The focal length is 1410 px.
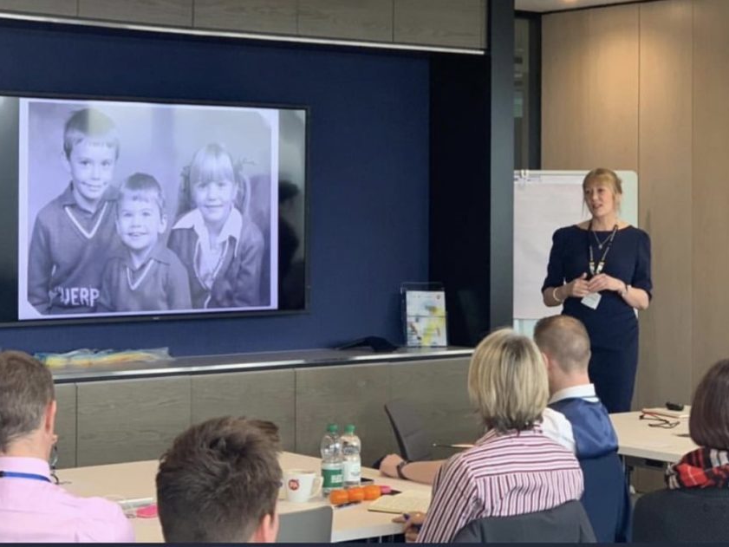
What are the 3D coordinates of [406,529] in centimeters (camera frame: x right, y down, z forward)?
(11, 69, 383)

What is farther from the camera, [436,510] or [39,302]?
[39,302]

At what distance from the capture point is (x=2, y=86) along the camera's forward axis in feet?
22.5

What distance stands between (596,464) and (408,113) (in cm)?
440

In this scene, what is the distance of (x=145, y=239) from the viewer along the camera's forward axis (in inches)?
285

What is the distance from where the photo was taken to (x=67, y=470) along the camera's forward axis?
15.3 ft

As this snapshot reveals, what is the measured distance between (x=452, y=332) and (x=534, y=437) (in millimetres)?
4624

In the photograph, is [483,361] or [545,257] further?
[545,257]

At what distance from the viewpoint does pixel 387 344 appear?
7925 mm

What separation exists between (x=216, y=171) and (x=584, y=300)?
2.04 m

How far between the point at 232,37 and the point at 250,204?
91cm

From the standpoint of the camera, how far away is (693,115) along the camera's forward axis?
857cm

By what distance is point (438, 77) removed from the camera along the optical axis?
834 cm

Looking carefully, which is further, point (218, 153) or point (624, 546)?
point (218, 153)

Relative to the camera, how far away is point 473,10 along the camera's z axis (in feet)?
26.1

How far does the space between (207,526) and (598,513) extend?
219cm

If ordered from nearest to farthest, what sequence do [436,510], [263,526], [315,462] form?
[263,526] < [436,510] < [315,462]

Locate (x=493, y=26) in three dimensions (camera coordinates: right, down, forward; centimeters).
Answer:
(73, -140, 798)

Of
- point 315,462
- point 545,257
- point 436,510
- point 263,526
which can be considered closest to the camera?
point 263,526

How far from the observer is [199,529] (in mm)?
2241

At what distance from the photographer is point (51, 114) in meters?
6.88

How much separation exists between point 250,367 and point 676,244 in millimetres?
3003

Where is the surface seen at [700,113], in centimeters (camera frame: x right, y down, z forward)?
(204, -97, 852)
